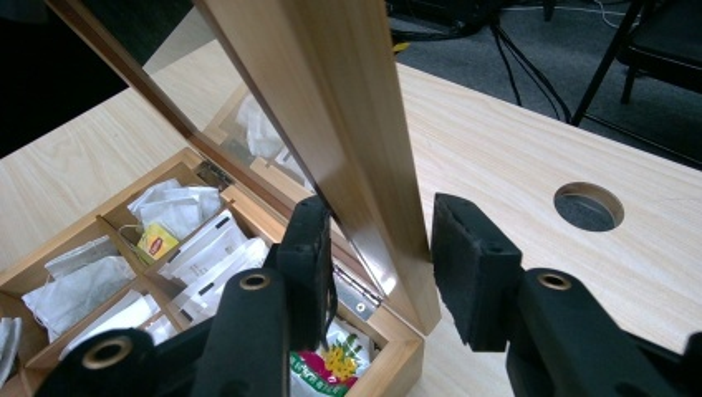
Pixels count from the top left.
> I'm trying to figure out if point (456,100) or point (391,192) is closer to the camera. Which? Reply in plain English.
Point (391,192) is nearer.
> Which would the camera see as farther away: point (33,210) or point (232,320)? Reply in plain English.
It would be point (33,210).
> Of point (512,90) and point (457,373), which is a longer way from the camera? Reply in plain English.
It would be point (512,90).
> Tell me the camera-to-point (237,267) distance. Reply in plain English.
Its depth is about 8.8 inches.
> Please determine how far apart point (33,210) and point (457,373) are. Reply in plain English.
About 17.1 inches apart.
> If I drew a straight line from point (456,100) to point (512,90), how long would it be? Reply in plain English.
Around 44.0 inches, point to point.
